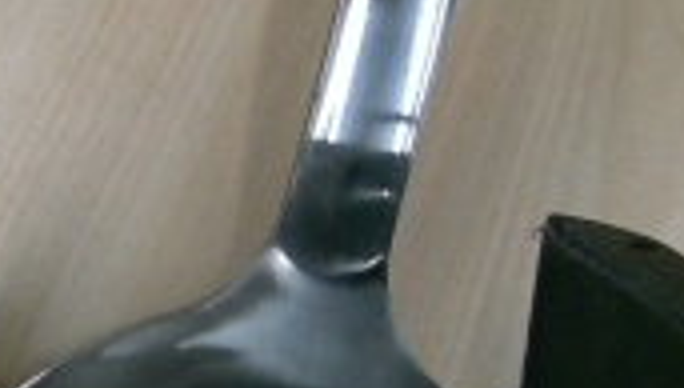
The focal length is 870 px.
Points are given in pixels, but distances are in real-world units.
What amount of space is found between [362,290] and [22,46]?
0.066 metres

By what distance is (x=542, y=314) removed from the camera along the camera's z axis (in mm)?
104

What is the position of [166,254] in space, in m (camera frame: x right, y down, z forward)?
(-0.027, 0.009, 0.130)

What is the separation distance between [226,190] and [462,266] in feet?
0.125

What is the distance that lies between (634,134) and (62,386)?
10.3cm

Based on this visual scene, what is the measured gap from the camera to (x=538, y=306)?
10.5cm

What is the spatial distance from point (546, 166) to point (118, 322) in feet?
0.236

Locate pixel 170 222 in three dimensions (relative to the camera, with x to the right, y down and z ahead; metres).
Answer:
(-0.026, 0.004, 0.131)

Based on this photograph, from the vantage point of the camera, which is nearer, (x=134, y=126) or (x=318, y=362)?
(x=318, y=362)

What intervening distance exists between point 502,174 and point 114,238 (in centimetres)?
6.2

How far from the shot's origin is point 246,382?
0.311ft

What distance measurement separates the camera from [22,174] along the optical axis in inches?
4.96

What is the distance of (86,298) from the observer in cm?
12.5

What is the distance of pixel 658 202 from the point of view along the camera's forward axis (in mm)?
152

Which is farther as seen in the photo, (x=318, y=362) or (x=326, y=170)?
(x=326, y=170)

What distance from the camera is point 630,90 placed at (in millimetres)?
154

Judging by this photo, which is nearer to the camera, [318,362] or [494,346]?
[318,362]

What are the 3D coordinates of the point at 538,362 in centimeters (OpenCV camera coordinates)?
(2.2, 1.9, 10.5)

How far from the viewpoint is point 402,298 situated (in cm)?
13.7

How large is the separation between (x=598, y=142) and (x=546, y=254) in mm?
54

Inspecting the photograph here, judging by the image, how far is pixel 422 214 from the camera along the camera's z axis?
14.1 centimetres
